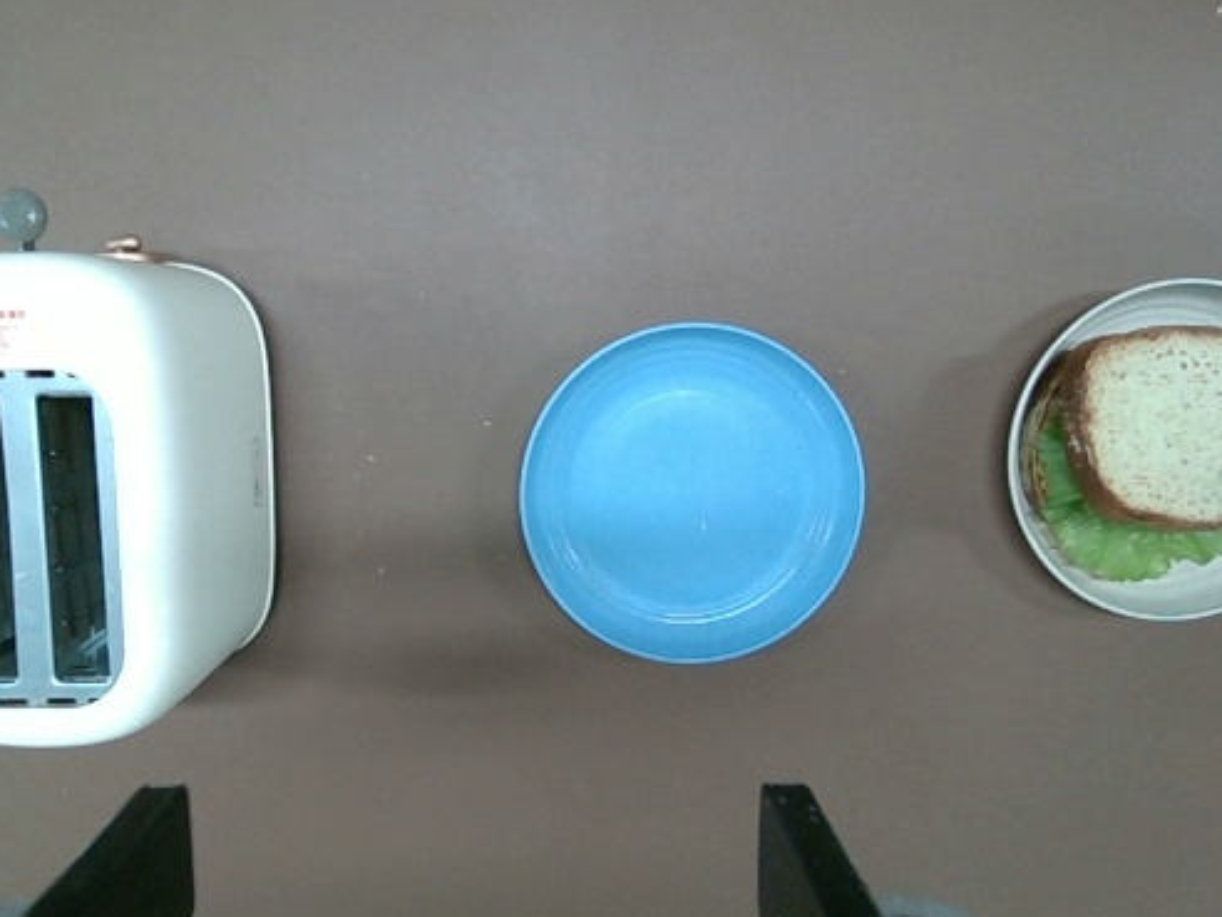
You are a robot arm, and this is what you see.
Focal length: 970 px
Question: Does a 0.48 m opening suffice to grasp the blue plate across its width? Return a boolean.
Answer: true

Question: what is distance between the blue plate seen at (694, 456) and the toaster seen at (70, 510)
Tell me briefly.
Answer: Approximately 0.335 m.

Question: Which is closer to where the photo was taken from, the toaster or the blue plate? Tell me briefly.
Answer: the toaster

